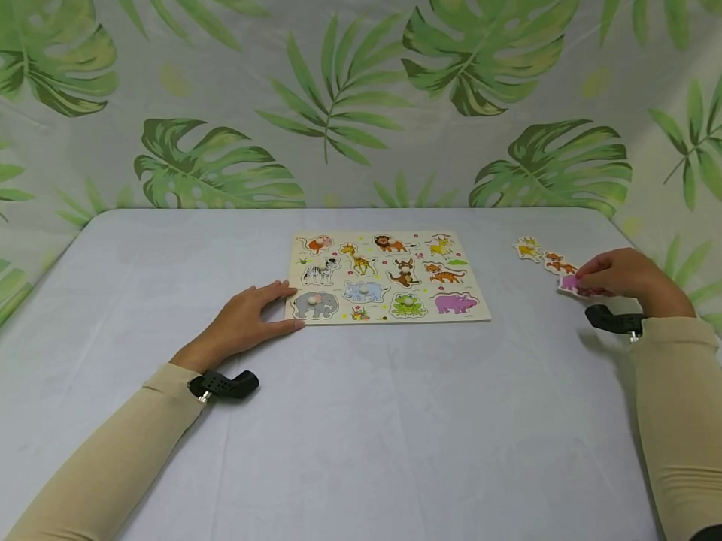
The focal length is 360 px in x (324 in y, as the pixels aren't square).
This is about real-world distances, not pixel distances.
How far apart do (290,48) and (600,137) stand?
0.529 metres

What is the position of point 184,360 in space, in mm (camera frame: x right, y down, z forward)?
(-197, 112, 397)

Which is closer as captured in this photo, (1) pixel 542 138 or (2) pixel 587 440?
(2) pixel 587 440

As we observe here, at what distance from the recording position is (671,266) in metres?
0.603

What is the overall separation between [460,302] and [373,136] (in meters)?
0.329

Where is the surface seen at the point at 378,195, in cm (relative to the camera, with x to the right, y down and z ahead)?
(3.3, -16.1, 70.7)

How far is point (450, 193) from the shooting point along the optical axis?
0.716m

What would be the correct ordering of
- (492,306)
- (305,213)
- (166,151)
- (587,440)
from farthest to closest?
(305,213), (166,151), (492,306), (587,440)

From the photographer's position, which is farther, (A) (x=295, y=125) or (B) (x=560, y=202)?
(B) (x=560, y=202)

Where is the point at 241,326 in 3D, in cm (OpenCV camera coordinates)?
(-14.8, 7.7, 44.3)

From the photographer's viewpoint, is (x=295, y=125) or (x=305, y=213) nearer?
(x=295, y=125)

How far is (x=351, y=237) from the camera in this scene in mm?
652

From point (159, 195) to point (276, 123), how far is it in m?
0.289

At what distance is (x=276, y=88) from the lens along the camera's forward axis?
535 mm

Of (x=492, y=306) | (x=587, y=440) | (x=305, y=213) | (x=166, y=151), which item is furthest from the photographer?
(x=305, y=213)

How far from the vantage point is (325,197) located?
27.88 inches

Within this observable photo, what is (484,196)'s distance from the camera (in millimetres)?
725

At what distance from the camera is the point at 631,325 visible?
0.441 metres

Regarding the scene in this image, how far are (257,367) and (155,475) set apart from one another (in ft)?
0.504

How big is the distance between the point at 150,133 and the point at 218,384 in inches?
18.80

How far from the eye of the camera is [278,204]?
71.8 cm

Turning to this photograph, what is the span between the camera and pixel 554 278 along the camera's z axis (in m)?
0.594

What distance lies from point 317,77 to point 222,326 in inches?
16.13
